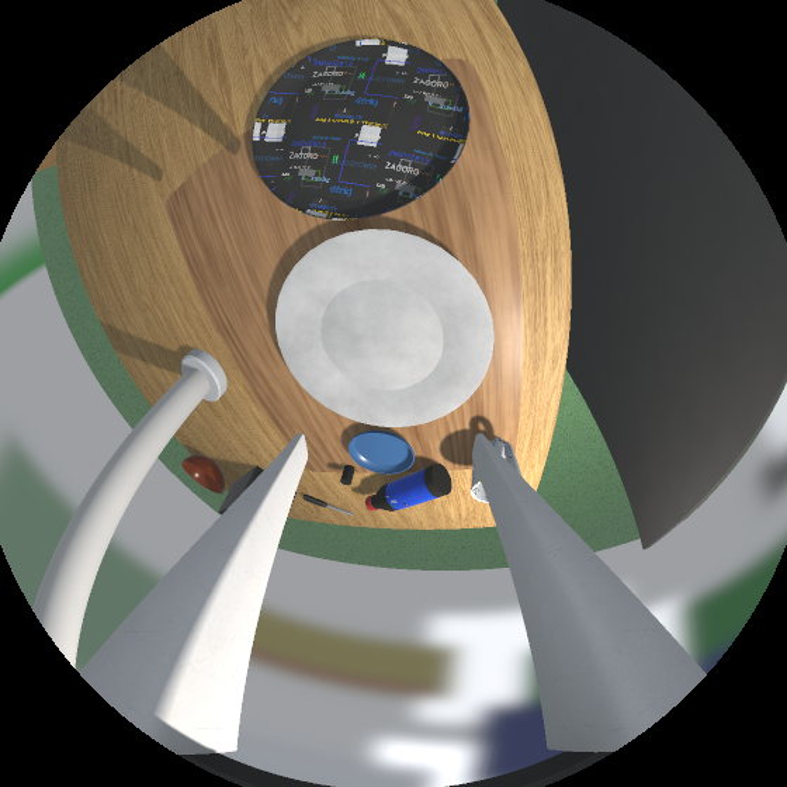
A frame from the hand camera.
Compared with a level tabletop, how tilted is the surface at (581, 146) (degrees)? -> Approximately 90 degrees
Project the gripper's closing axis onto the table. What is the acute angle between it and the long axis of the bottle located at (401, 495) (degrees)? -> Approximately 46 degrees
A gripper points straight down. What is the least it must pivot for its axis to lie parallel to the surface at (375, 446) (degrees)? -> Approximately 90 degrees
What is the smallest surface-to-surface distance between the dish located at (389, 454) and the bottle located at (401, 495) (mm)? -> Approximately 14 mm
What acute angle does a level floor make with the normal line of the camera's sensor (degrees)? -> Approximately 50 degrees
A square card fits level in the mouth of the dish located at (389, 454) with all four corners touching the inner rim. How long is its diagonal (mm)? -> Approximately 95 mm
